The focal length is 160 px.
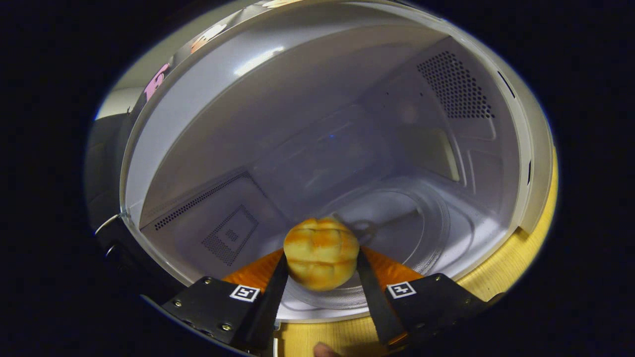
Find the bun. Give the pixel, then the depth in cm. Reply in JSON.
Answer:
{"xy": [321, 253], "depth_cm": 10.5}

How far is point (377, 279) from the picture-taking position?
0.251 feet

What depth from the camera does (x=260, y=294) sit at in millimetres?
64

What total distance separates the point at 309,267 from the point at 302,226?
0.040 metres

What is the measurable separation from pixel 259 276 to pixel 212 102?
0.140m

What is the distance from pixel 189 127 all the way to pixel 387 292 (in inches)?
7.06

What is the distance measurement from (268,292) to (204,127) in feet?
0.481

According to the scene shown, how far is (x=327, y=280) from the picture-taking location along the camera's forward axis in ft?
0.317

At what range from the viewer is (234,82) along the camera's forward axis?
0.076 metres

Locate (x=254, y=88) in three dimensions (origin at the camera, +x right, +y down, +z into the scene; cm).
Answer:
(-5.2, -8.6, 9.7)

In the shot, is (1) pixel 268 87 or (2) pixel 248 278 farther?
(1) pixel 268 87

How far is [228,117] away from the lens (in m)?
0.117

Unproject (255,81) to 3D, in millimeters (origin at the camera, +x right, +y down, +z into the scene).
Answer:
(-48, -87, 88)

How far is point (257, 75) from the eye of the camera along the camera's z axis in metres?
0.081

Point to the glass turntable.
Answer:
(421, 223)

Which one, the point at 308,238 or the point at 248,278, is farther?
the point at 308,238

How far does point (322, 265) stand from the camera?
10.0 centimetres

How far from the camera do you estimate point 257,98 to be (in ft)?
0.378
